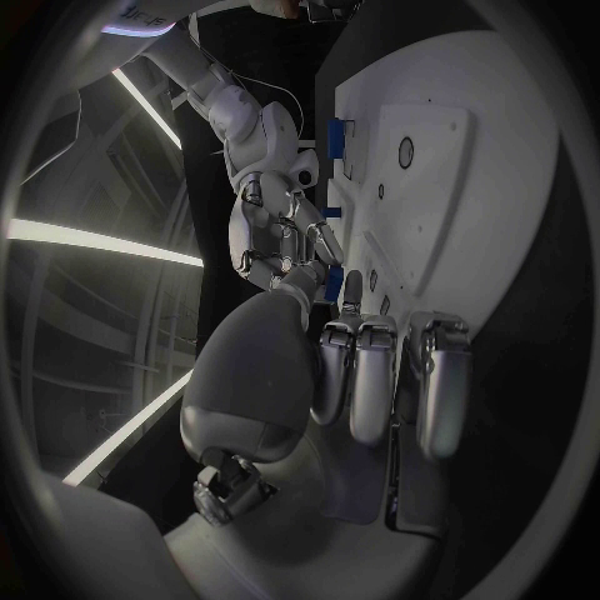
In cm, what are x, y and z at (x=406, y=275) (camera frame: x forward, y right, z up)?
(12.5, 8.8, 1.8)

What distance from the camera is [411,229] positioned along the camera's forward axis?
112mm

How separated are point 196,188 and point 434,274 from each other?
5.826ft

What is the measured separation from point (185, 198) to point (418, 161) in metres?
3.411

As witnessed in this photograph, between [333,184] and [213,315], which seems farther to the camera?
[213,315]

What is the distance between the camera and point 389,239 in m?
0.148

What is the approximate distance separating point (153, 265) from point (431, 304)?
285.9 centimetres

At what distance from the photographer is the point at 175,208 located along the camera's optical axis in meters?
2.185

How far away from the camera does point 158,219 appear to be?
1.917 metres

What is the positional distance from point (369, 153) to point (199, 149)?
1.662 m

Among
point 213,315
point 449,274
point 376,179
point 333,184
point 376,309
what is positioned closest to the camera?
point 449,274

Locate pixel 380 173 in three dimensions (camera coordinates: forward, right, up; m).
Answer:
(0.144, 0.081, 0.107)

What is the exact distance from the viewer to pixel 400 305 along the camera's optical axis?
0.453 ft

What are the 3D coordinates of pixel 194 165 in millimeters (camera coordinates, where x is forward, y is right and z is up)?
(1161, -988, 1002)

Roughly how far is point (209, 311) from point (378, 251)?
5.365ft

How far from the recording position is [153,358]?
1755mm

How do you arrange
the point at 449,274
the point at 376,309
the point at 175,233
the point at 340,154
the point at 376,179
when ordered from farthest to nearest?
the point at 175,233 > the point at 340,154 > the point at 376,309 > the point at 376,179 > the point at 449,274

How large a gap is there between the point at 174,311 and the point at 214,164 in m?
1.982

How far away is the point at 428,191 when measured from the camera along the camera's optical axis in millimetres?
86

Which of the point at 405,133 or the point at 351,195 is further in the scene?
the point at 351,195

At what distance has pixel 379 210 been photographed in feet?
0.526

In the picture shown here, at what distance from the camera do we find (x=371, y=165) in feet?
0.569

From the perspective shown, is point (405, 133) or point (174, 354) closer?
point (405, 133)
